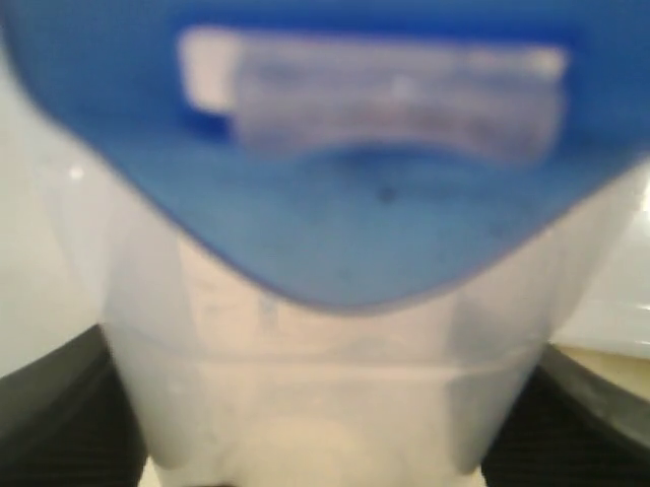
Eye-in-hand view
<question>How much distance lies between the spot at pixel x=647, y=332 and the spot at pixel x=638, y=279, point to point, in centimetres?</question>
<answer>around 1.9 cm</answer>
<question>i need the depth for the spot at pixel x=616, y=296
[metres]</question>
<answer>around 0.186 m</answer>
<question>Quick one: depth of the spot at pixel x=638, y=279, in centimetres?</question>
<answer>around 18.3 cm</answer>
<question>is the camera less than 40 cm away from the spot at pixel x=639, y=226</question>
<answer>yes</answer>
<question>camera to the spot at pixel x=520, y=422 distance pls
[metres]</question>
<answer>around 0.089 m</answer>
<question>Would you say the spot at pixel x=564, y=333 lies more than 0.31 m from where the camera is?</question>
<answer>no</answer>
